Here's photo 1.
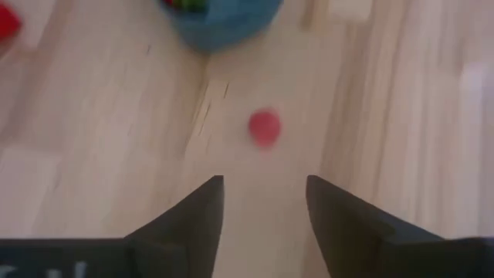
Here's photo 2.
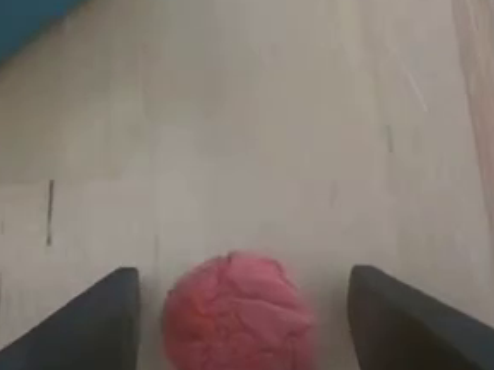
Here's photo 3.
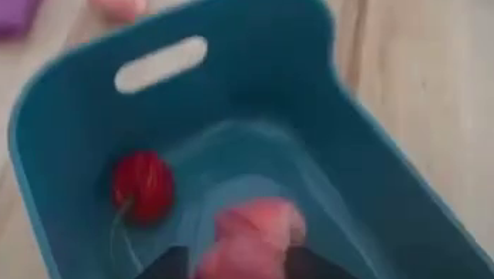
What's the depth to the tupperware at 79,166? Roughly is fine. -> 15 cm
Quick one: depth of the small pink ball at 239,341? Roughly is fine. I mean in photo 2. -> 9 cm
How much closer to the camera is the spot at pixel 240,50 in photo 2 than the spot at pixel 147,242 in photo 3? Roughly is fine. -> 4 cm
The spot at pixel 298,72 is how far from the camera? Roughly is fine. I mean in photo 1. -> 22 cm
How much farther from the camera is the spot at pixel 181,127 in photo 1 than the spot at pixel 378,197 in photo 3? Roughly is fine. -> 4 cm
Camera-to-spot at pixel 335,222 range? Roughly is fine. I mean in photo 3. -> 17 cm
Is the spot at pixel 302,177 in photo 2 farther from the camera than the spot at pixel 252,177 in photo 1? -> no
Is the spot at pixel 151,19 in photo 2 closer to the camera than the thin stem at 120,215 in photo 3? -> yes
